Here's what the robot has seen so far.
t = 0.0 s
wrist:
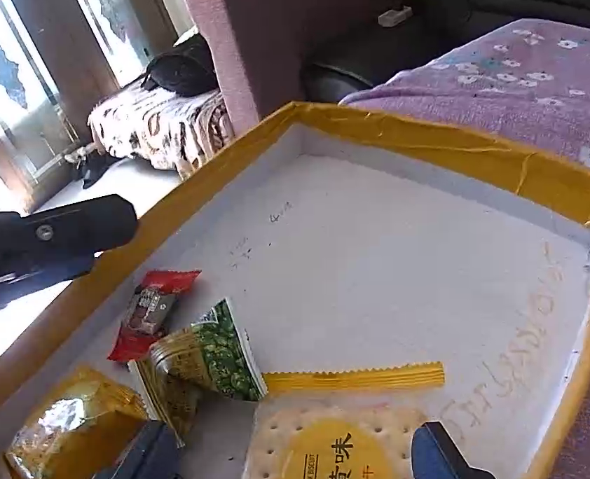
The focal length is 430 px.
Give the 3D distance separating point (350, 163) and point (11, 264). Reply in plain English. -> roughly 23.0 centimetres
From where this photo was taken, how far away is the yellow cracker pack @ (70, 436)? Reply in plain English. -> Estimated at 15.1 centimetres.
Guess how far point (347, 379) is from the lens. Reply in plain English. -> It's 16.1 centimetres away.
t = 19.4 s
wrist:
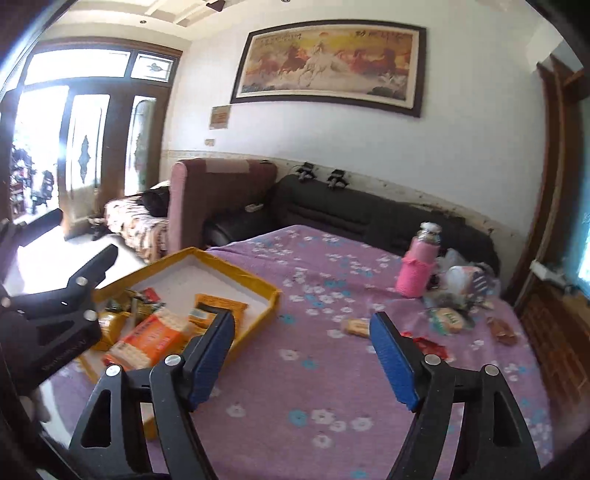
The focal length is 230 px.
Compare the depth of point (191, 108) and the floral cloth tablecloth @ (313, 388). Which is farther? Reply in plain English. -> Point (191, 108).
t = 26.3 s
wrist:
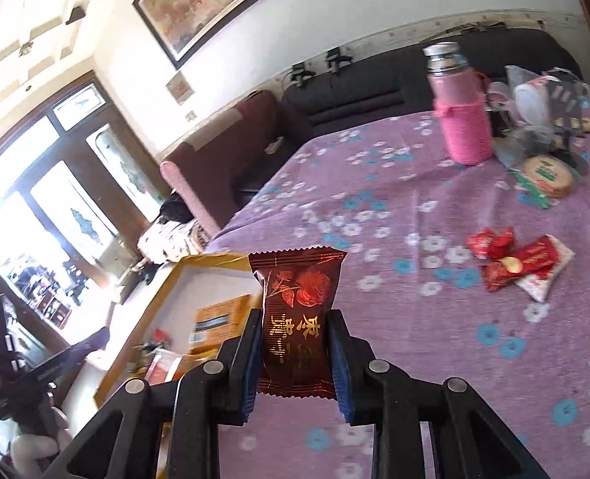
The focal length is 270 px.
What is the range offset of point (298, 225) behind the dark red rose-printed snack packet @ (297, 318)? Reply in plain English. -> 31.9 centimetres, approximately.
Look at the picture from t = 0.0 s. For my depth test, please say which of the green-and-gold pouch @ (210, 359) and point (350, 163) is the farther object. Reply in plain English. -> Point (350, 163) sits farther back.
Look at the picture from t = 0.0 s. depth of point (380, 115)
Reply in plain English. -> Maybe 26.5 centimetres.
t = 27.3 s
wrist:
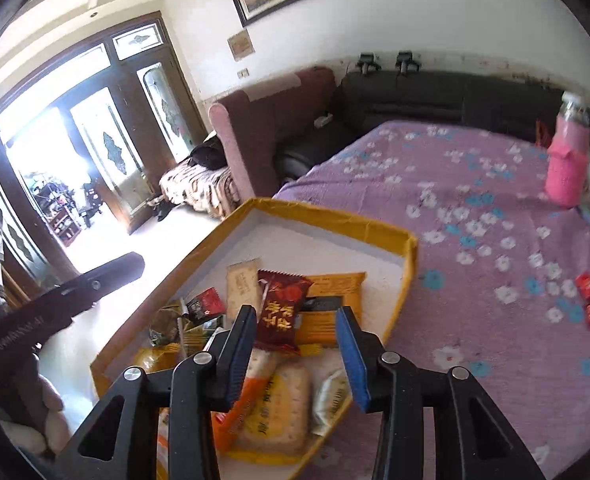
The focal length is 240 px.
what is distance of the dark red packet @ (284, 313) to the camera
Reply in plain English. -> I'd estimate 17.6 centimetres.
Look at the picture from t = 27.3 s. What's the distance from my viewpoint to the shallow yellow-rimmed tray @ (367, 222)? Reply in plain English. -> I'd say 24.5 centimetres.
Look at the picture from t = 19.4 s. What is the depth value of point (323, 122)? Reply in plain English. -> About 170.9 centimetres.
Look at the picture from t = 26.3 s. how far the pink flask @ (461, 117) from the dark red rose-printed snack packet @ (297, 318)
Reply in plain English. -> 35.5 centimetres
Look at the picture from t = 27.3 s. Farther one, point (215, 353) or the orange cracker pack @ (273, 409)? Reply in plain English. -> I'd go with the orange cracker pack @ (273, 409).
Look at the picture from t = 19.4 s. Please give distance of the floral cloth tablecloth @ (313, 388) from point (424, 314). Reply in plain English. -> Close to 32.3 centimetres.
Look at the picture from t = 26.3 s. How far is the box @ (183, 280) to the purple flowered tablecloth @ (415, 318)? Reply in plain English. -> About 38.8 centimetres apart.
